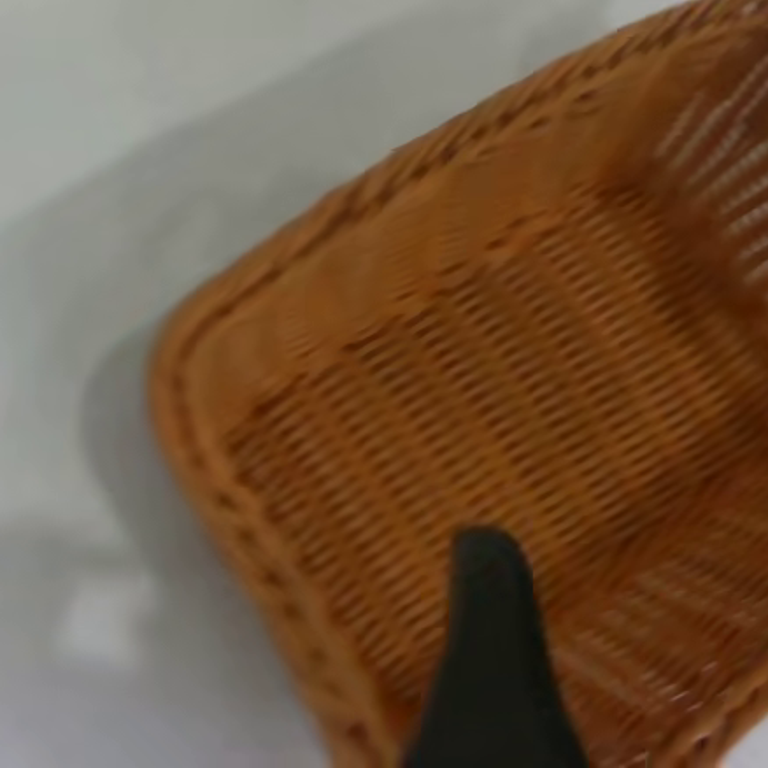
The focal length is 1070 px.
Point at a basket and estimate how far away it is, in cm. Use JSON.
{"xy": [537, 402], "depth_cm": 41.7}
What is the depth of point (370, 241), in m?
0.344
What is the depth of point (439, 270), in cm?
40.4
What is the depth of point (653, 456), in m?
0.428
